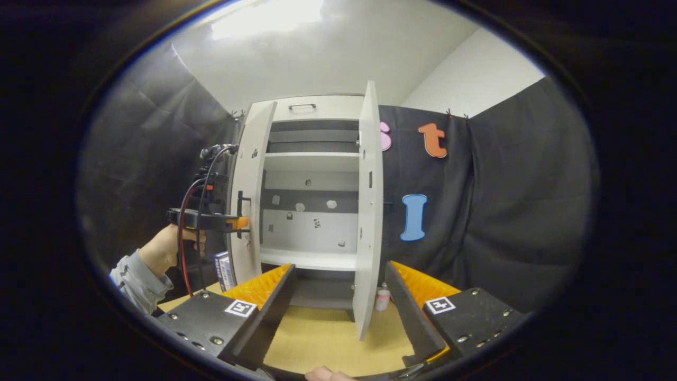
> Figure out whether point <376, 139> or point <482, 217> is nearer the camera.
Between point <482, 217> and point <376, 139>, the one that comes first in depth is point <376, 139>.
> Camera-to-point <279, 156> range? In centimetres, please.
Point <279, 156> lies at roughly 63.5 centimeters from the camera.
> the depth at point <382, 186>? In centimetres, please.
The distance from the camera to point <382, 186> is 32.2 centimeters.
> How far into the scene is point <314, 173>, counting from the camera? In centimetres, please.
Point <314, 173> lies at roughly 89.4 centimeters from the camera.
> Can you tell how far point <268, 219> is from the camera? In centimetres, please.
Point <268, 219> is at a depth of 87.7 centimeters.
